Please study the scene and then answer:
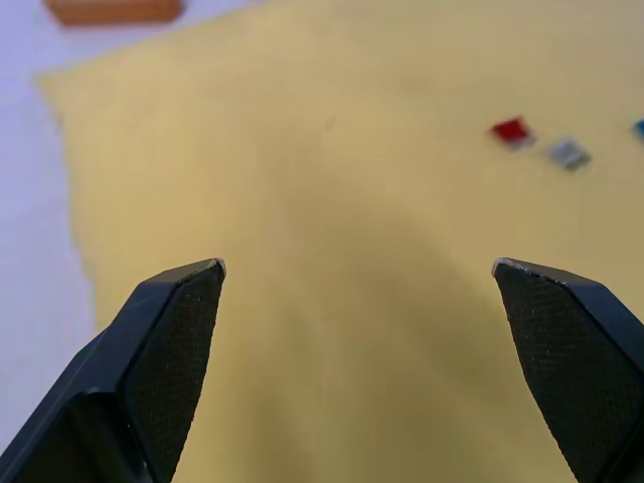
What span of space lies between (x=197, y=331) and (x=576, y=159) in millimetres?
220

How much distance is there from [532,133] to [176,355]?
0.229 m

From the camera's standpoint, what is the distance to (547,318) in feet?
0.260

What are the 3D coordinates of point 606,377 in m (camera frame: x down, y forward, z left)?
(0.022, 0.064, -0.047)

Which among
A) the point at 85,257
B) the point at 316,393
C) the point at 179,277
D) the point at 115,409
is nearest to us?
the point at 115,409

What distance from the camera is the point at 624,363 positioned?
60 millimetres

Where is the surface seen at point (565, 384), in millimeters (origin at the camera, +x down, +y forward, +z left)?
(27, 74, -47)

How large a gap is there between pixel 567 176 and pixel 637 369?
7.04 inches

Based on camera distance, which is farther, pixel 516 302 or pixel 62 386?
pixel 516 302

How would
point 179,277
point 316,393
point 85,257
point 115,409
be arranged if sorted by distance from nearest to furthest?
1. point 115,409
2. point 179,277
3. point 316,393
4. point 85,257

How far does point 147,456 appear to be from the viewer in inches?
2.46

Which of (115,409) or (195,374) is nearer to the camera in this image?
(115,409)

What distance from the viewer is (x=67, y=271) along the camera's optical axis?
0.196 metres

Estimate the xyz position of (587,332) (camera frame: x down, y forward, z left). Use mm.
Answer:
(16, 68, -46)

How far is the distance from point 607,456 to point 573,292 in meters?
0.027

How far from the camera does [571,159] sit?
0.699ft

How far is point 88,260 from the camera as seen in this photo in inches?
7.77

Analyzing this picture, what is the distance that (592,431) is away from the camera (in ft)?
0.219

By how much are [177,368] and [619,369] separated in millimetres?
74

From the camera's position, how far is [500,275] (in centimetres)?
10.0

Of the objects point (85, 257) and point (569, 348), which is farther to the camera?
point (85, 257)

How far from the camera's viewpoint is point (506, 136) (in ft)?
0.737
